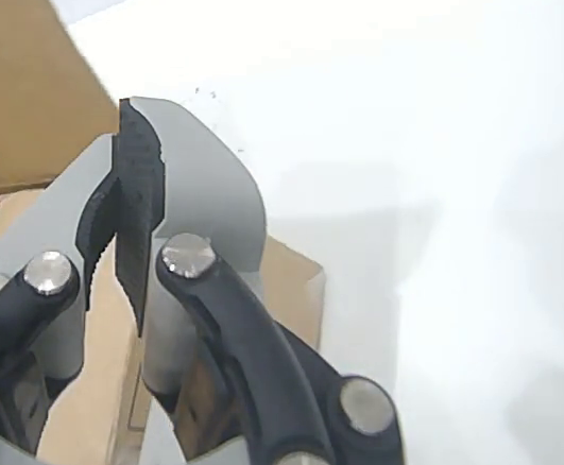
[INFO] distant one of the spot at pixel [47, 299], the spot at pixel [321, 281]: The spot at pixel [321, 281]
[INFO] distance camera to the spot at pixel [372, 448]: 76 mm
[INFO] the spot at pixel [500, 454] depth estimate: 277 mm
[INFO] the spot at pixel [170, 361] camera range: 93 mm
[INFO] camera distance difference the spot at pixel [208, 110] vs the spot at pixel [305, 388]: 346 mm
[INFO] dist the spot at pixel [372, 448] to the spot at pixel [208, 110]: 375 mm
